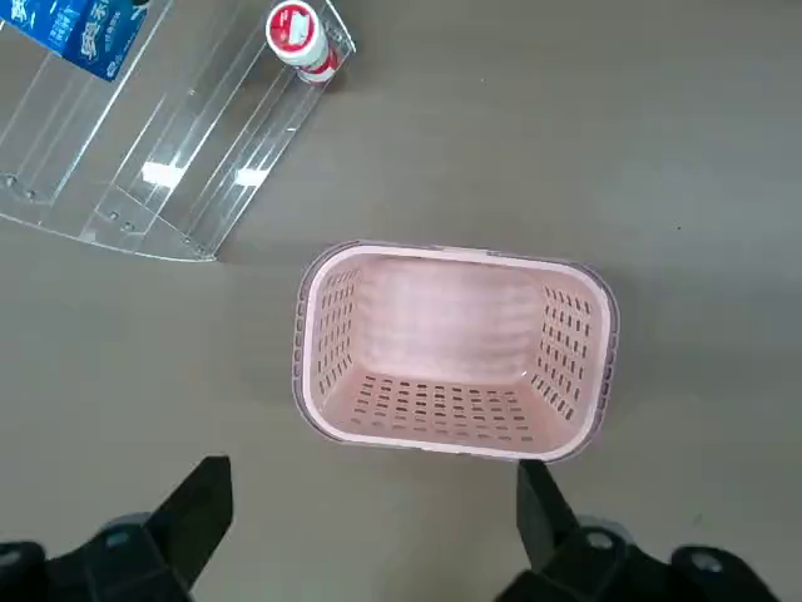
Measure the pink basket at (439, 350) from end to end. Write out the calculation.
Real size ≈ 29.8 cm
Edge pixels: (296, 334), (611, 366)
Size in the image = sqrt((611 - 296)^2 + (366 - 334)^2) = 317 px
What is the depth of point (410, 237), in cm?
61.5
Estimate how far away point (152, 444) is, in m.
0.675
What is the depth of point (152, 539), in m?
0.098
